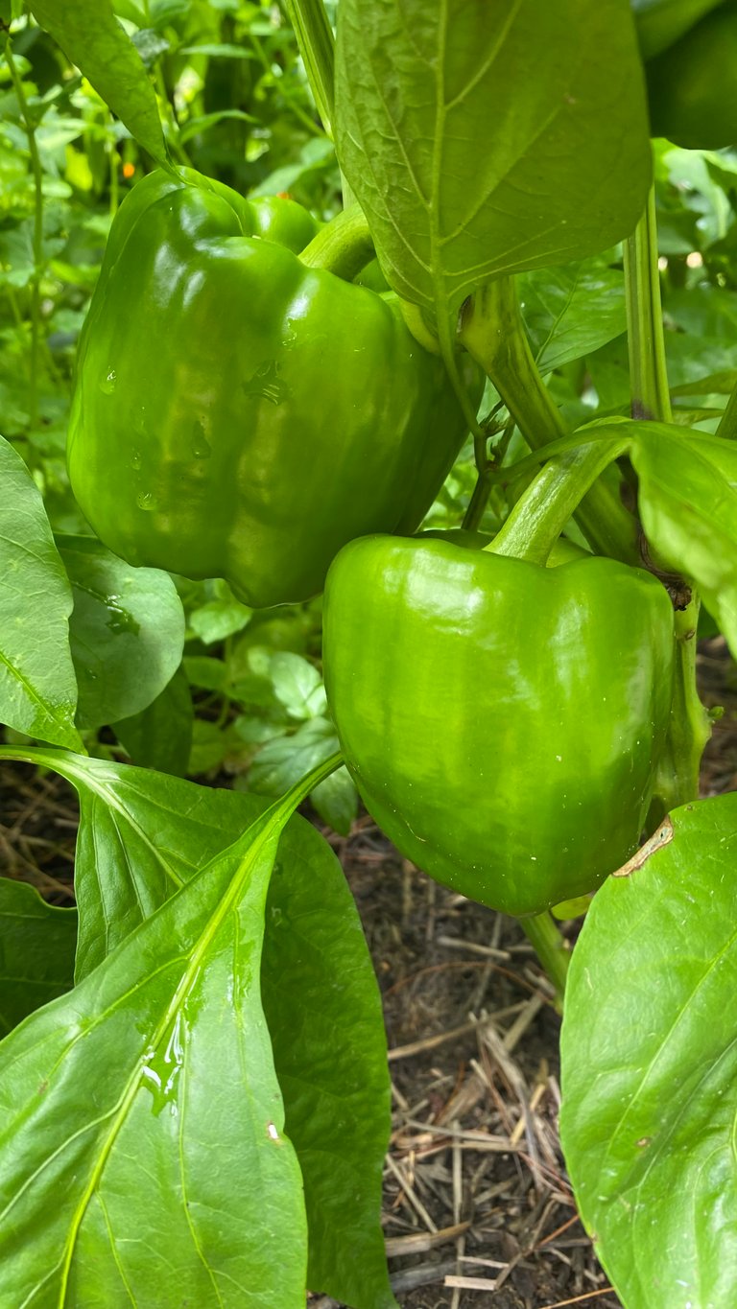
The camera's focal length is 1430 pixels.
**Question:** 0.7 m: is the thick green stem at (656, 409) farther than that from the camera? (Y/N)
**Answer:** N

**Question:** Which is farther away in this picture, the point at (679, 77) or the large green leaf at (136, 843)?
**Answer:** The large green leaf at (136, 843)

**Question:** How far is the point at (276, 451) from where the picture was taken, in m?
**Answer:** Roughly 0.304 m

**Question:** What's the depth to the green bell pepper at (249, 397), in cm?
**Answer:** Roughly 30.0 cm

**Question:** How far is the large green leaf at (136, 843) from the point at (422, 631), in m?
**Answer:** Roughly 0.100 m

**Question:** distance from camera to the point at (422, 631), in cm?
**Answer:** Roughly 27.6 cm

